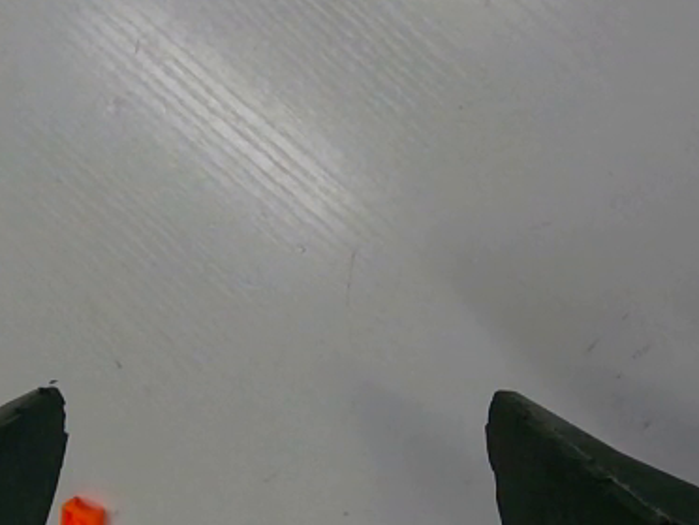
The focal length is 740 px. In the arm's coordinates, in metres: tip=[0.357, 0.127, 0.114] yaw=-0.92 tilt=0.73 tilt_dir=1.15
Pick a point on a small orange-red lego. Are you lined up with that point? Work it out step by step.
Small orange-red lego: at (85, 520)
Going straight down, the gripper lands at: (410, 300)
Offset right in the image ≈ -0.137 m
Offset up in the image ≈ -0.109 m
Image right, in the arm's axes = (cos(yaw), sin(yaw)) = (cos(-0.92), sin(-0.92)) = (0.606, -0.796)
Image up, in the arm's axes = (-sin(yaw), cos(yaw)) = (0.796, 0.606)
Move = offset right · image right + offset up · image up = -0.137 · (0.606, -0.796) + (-0.109) · (0.796, 0.606) = (-0.170, 0.043) m
Goal = tip + move = (0.357, 0.127) + (-0.170, 0.043) = (0.187, 0.170) m
Distance to move = √((-0.170)² + 0.043²) = 0.175 m
Lined up (within 0.02 m)? 0.175 ≥ 0.02, so no
